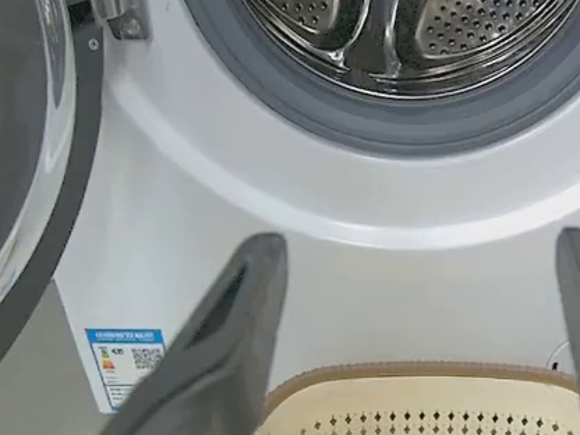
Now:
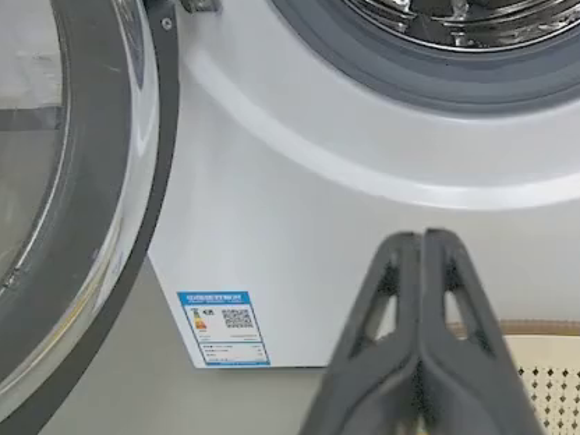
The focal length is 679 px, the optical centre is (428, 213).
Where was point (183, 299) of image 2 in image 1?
[91, 336]
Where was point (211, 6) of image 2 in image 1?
[140, 34]
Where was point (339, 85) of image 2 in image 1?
[265, 119]
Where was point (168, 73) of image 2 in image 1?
[88, 94]
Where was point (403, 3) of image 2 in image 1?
[338, 58]
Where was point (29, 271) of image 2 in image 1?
out of view
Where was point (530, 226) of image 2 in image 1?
[449, 267]
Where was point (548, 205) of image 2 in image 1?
[466, 247]
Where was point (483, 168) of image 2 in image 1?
[404, 208]
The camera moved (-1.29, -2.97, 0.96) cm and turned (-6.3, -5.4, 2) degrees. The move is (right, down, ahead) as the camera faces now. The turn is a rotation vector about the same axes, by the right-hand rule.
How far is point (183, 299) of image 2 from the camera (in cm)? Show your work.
Same point in image 1: (91, 336)
Lens distortion: small
Without the rotation = (91, 336) rotated by (6.3, 5.4, -2) degrees = (174, 267)
Parallax in y = 267 - 299 = -32 px
Pixels from centre = 267 - 213 = 54 px
Depth = (focal length * move down - pixels from centre * move ahead) / parallax = (679 * (-2.97) - 54 * 0.96) / (-32) = (-2016.63 - 51.84) / (-32) = -2068.47 / (-32) = 64.6 cm
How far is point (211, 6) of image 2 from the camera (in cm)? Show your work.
Same point in image 1: (140, 34)
Lens distortion: small
Without the rotation = (140, 34) rotated by (6.3, 5.4, -2) degrees = (197, -31)
Parallax in y = -31 - 6 = -37 px
Pixels from centre = -31 - 213 = -244 px
Depth = (focal length * move down - pixels from centre * move ahead) / parallax = (679 * (-2.97) - (-244) * 0.96) / (-37) = (-2016.63 - (-234.24)) / (-37) = -1782.39 / (-37) = 48.2 cm
